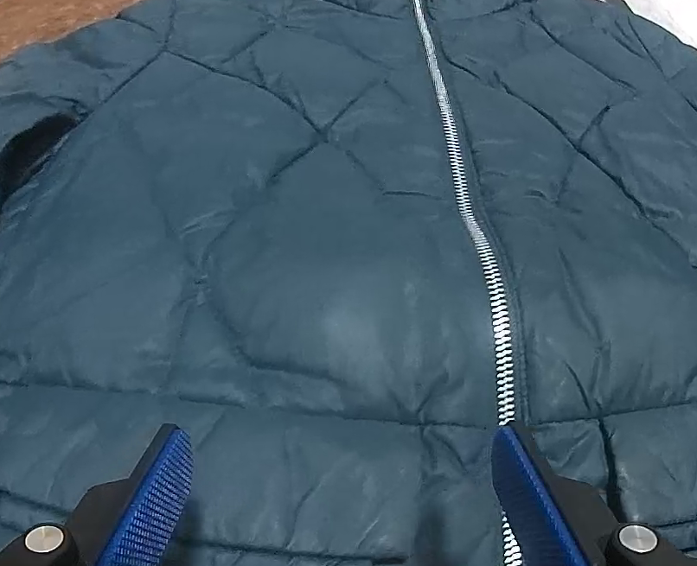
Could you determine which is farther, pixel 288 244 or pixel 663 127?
pixel 663 127

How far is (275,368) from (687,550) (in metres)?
0.167

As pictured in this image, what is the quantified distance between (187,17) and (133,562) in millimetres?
357

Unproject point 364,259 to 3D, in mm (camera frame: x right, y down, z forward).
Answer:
(6, -9, 207)

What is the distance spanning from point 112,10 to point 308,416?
430 mm

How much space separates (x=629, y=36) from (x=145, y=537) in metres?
0.438

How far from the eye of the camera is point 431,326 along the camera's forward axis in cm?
19.0

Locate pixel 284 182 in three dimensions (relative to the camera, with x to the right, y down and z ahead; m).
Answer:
(-0.029, -0.045, 0.236)

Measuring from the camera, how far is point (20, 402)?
16.6 centimetres

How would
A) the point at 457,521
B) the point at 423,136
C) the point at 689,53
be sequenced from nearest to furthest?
the point at 457,521 < the point at 423,136 < the point at 689,53

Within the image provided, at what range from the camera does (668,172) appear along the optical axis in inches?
9.99

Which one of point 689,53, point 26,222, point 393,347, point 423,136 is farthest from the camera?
point 689,53

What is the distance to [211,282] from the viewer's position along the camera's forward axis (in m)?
0.198

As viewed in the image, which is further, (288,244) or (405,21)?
(405,21)

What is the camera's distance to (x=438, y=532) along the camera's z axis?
0.154 m

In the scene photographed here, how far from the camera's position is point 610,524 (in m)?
0.076

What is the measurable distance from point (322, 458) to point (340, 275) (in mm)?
70

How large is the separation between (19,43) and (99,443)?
1.387 feet

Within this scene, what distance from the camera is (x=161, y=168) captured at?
0.239 meters

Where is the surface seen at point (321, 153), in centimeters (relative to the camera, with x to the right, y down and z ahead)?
(-1.3, -6.2, 25.4)

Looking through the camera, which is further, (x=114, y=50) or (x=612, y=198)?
(x=114, y=50)

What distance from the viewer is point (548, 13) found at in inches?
14.12

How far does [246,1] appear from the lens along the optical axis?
13.73 inches
